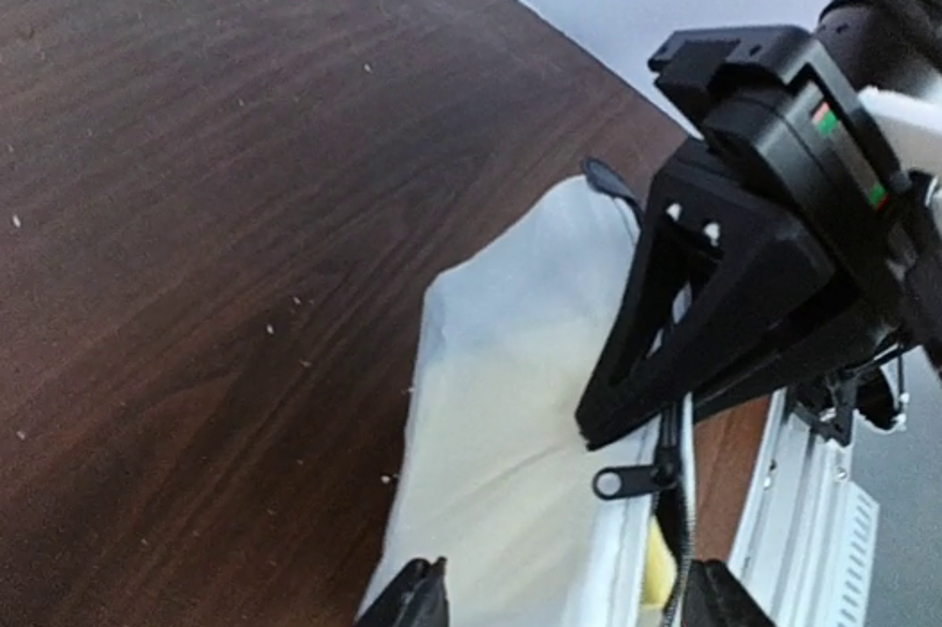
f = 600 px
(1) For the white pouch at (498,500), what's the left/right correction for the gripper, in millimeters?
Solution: left: 18 mm
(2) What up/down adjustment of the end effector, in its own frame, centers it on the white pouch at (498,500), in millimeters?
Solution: down: 30 mm
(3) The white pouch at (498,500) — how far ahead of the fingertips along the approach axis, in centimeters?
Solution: 5.1 cm
